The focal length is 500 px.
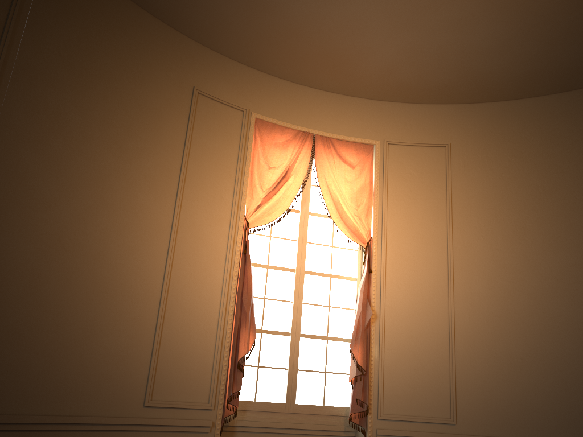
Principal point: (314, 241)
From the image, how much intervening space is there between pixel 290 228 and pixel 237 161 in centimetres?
85

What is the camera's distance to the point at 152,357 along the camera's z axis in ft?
12.8

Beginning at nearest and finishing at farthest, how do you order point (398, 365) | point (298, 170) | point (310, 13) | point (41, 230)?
point (41, 230), point (310, 13), point (398, 365), point (298, 170)

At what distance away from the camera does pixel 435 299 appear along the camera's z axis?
4868 mm

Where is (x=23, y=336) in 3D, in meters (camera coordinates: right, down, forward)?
(-1.89, 0.62, 3.27)

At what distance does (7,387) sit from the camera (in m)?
3.16

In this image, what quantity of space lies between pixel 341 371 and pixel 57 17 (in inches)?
149

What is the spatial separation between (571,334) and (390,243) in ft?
5.94

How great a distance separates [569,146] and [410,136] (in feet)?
5.11

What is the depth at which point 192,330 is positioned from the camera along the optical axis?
4175 mm

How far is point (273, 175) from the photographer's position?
4933 millimetres

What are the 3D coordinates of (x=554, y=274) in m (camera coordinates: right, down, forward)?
(2.22, 0.30, 4.69)

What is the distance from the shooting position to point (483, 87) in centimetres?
519

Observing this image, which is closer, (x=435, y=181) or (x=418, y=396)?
(x=418, y=396)

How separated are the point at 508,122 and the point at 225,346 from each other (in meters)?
3.66

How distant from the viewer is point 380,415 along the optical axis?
452 centimetres

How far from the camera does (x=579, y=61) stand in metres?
4.72

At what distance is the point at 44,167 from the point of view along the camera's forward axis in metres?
3.53

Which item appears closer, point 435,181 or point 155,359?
point 155,359

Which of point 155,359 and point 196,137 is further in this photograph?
point 196,137

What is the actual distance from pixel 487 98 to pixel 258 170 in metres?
2.57

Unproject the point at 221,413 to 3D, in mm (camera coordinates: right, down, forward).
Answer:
(-768, 1414, 4144)

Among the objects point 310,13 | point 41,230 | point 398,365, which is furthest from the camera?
point 398,365
